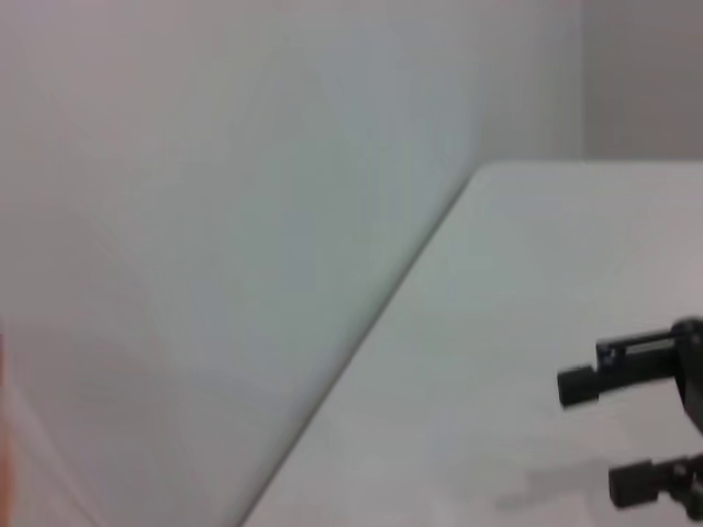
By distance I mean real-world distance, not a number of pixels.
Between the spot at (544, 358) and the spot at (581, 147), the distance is 783 mm.
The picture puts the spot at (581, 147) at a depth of 1175 mm.
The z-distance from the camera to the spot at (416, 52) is 616 mm.
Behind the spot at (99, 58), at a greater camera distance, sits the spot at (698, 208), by 275 mm.
